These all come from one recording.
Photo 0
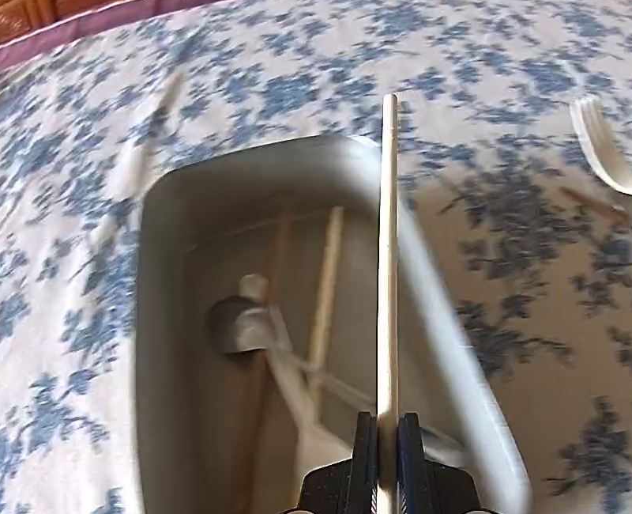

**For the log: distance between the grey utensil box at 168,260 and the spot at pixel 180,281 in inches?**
0.6

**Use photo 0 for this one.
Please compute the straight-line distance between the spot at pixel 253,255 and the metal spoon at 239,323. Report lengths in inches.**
1.8

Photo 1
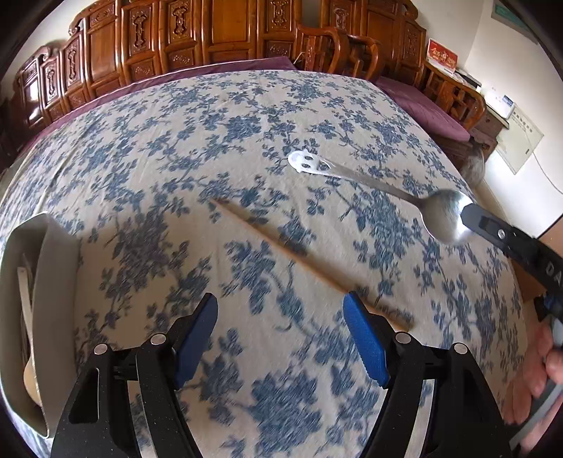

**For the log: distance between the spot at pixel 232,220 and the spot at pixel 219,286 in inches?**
2.4

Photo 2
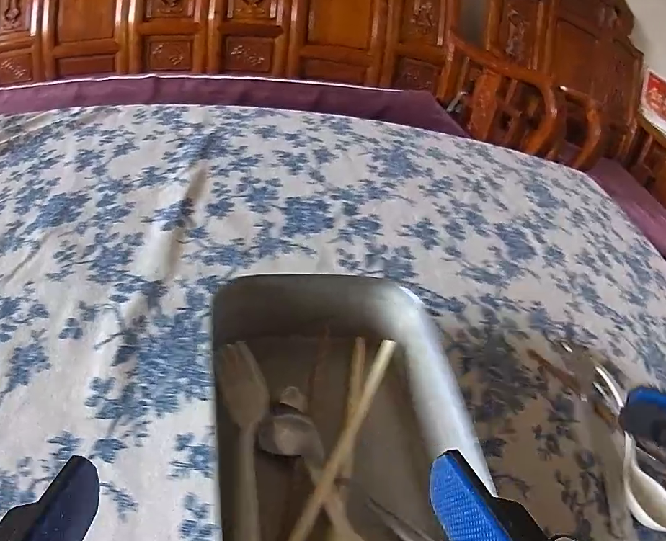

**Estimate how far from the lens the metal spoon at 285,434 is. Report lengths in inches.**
8.8

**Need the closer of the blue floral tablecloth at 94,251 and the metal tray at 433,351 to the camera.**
metal tray

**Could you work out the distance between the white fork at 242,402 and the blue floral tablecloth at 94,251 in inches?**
7.4

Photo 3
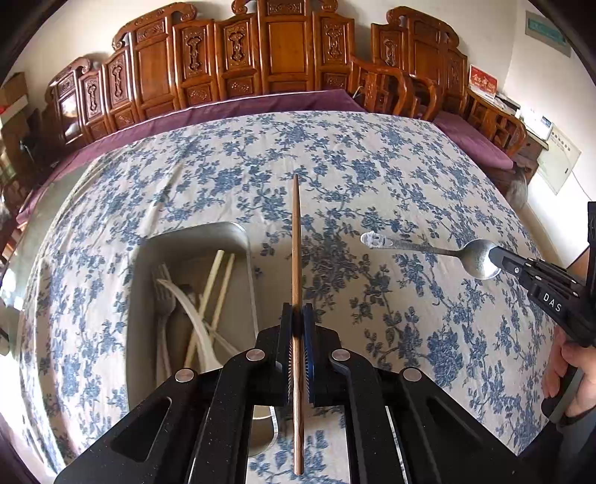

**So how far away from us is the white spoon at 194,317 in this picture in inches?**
7.5

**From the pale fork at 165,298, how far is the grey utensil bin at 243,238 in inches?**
4.4

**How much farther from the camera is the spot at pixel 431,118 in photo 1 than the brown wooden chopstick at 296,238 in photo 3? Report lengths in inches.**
17.4

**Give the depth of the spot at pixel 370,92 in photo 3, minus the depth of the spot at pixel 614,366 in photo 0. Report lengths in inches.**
22.1

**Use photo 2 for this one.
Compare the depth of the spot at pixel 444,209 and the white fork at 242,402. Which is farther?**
spot at pixel 444,209

